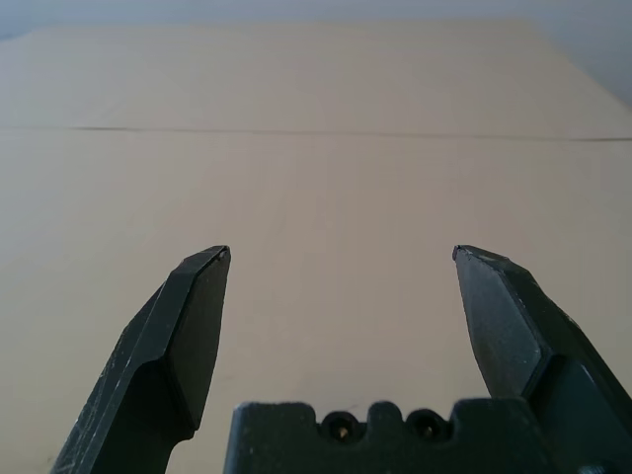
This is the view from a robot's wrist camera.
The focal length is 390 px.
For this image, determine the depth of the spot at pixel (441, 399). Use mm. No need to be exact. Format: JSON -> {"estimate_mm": 182}
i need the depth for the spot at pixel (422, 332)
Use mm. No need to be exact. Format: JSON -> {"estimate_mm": 213}
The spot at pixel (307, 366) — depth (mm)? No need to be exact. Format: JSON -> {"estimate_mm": 203}
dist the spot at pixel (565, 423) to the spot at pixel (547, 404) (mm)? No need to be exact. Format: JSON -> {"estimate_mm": 5}
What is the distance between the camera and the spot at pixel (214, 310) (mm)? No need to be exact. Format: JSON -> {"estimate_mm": 110}
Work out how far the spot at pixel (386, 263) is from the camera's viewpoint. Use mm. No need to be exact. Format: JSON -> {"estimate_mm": 257}
